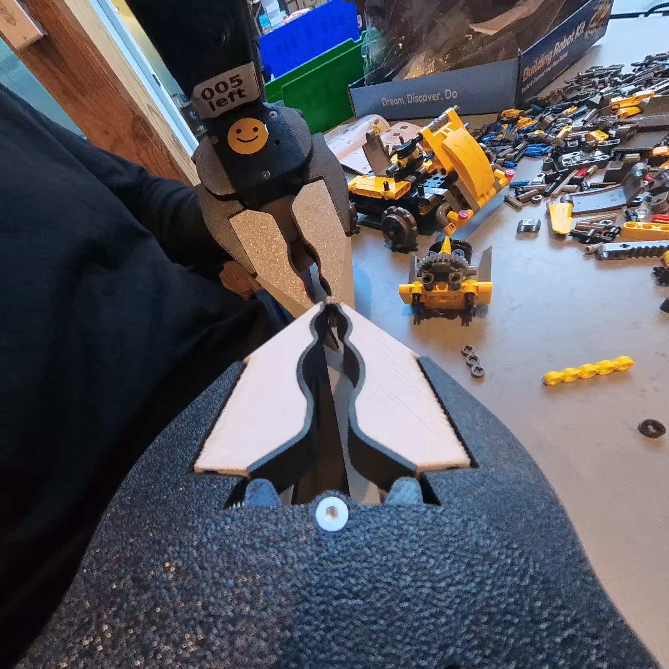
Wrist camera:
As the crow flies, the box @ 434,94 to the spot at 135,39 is 595cm.
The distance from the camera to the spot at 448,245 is 18cm.
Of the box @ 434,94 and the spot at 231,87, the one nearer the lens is the spot at 231,87.
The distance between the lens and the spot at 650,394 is 13cm.
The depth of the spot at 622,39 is 40cm.
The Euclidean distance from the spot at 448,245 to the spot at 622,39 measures 54cm.
